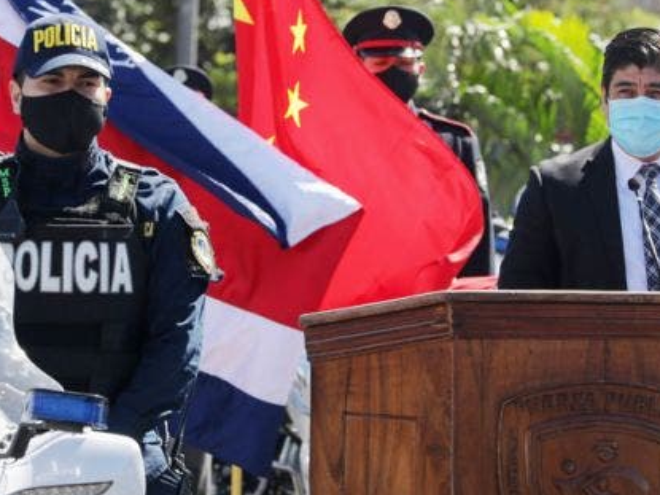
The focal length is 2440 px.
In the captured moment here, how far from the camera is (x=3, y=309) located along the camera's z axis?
16.6 ft

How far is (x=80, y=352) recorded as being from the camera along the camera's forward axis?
18.0 ft

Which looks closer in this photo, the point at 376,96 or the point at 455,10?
the point at 376,96

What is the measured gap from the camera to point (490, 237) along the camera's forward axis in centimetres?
910

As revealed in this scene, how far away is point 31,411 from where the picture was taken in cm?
464

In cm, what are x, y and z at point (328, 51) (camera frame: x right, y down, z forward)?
(-1, -64, 794)

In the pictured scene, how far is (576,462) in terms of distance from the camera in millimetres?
4309

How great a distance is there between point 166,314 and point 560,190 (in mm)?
994

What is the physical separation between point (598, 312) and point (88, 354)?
155cm

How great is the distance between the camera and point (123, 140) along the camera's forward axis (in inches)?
282

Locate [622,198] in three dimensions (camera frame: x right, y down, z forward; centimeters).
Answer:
(69, -12, 578)

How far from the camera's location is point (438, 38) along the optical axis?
17.1 m

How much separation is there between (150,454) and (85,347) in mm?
281

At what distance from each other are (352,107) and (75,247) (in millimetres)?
2586

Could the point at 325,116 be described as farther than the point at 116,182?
Yes

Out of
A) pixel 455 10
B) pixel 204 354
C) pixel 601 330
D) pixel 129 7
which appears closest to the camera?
pixel 601 330

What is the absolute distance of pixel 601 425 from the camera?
4310 millimetres

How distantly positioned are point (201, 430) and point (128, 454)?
2.38 metres

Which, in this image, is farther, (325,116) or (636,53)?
(325,116)

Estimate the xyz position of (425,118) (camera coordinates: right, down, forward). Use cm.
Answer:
(36, -48, 916)

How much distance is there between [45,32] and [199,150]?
1.55 meters

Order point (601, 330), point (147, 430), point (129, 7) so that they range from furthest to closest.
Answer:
point (129, 7) → point (147, 430) → point (601, 330)

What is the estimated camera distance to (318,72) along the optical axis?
7.93 metres
